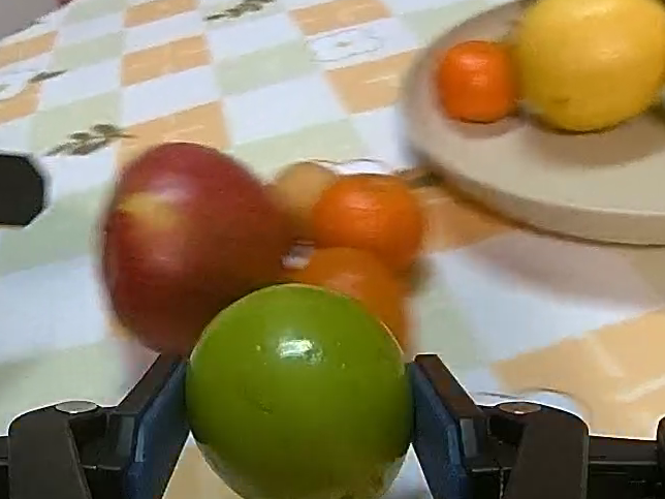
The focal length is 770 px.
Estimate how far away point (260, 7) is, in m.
0.510
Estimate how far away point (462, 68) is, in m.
0.302
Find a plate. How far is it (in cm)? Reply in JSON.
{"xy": [646, 181], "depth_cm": 25.1}
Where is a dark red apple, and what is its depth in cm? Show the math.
Location: (193, 232)
Opposite edges: (108, 297), (258, 180)
Size in the image = √((258 - 108)² + (297 - 180)²) = 190 px
Actual size ≈ 5.5 cm
Depth = focal length × actual size / size in the image = 770 × 5.5 / 190 = 22.3 cm
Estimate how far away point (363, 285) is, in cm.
20.3
